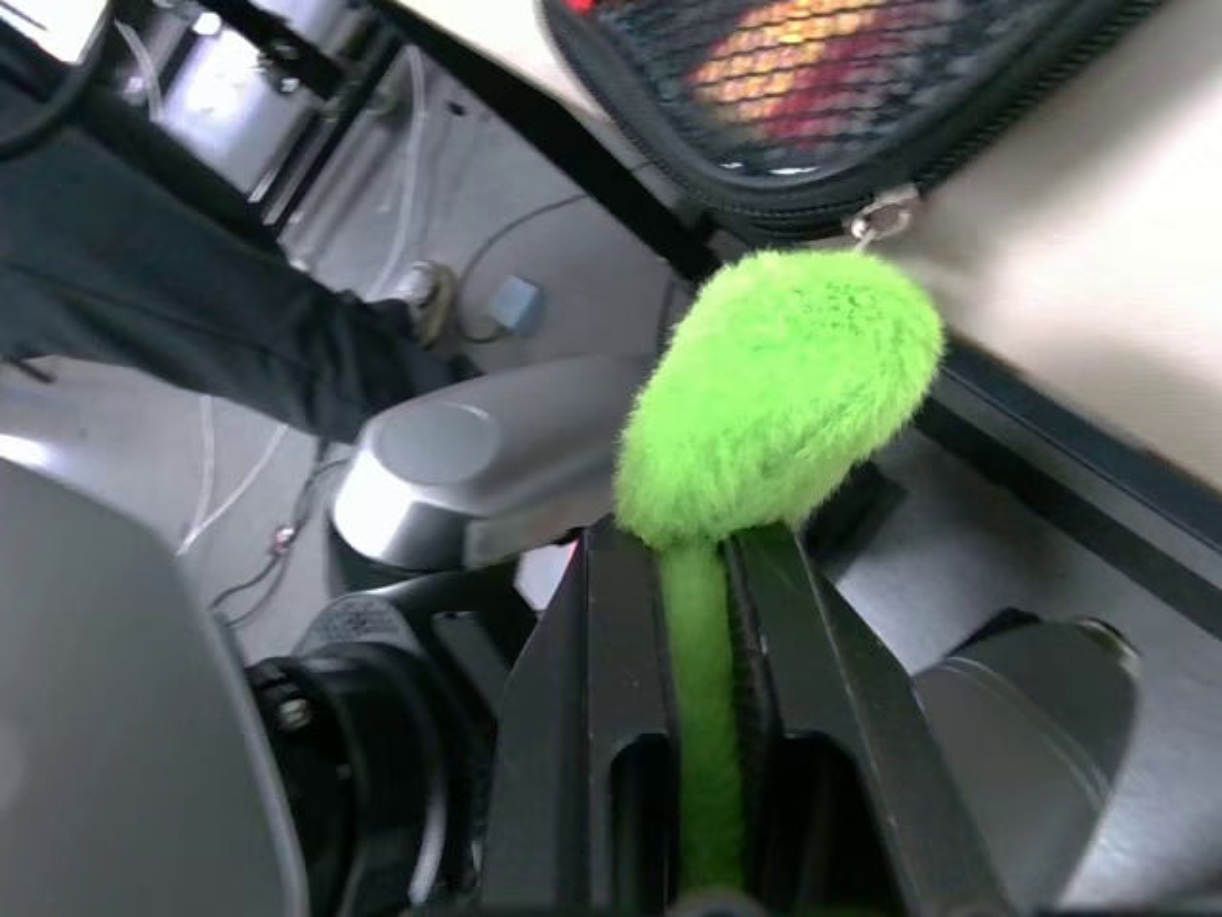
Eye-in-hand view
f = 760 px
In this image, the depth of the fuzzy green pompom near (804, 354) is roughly 8 cm.
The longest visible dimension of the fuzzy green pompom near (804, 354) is 3 cm.
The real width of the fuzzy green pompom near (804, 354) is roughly 2 cm.
